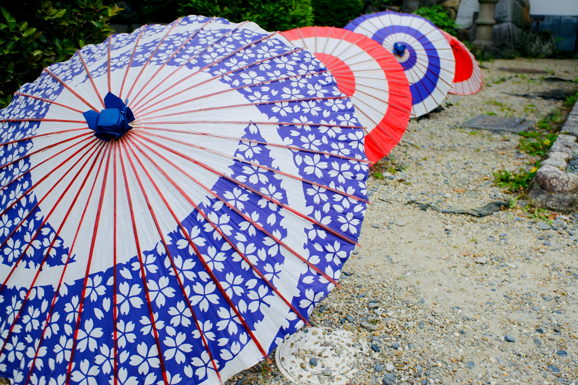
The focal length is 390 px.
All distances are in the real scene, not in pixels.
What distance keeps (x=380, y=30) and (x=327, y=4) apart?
5290 millimetres

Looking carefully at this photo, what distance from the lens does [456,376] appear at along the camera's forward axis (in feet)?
6.35

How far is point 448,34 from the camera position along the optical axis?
18.6ft

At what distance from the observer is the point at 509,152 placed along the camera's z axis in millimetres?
4711

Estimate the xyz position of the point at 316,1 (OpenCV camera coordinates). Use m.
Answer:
(0.66, -4.62, 9.51)

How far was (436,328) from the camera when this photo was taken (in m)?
2.23

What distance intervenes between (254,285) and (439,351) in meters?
1.28

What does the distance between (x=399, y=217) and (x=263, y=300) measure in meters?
2.38

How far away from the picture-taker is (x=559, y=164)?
3.69 m

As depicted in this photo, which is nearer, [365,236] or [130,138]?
[130,138]

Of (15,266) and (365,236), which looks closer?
(15,266)

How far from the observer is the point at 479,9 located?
12.0m

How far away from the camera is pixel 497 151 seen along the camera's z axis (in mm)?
4801

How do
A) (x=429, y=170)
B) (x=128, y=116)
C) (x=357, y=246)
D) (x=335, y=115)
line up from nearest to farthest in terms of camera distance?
(x=128, y=116), (x=335, y=115), (x=357, y=246), (x=429, y=170)

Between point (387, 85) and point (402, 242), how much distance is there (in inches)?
52.6

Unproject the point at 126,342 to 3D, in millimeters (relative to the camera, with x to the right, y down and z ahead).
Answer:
(-536, 495, 1295)

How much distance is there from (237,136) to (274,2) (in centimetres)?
433

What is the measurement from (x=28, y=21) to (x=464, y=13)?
13.0 metres

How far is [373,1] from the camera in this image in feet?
39.8

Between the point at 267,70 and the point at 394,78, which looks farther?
the point at 394,78

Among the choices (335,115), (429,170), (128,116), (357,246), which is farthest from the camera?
(429,170)

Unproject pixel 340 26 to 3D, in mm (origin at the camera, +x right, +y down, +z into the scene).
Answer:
(1274, -4071, 9672)

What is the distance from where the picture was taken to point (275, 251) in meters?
1.41
